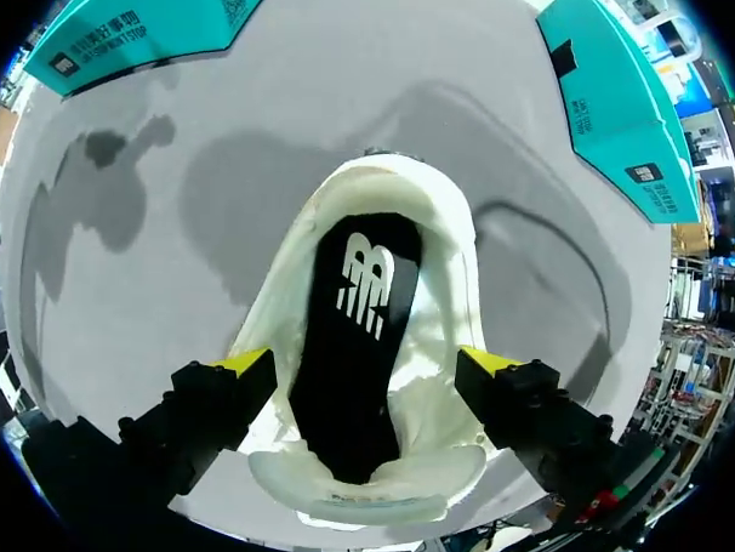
Query: Does the camera see the spot at [503, 92] from a shorter distance than the spot at [159, 375]?
[A] Yes
[B] No
Result: B
Query: Judge whether the spot at [558, 318] lies more than 40 centimetres away from the camera.
[A] No
[B] Yes
Result: A
Query: depth from camera for the spot at [376, 135]
[A] 17.8 centimetres
[B] 31.9 centimetres
Result: A
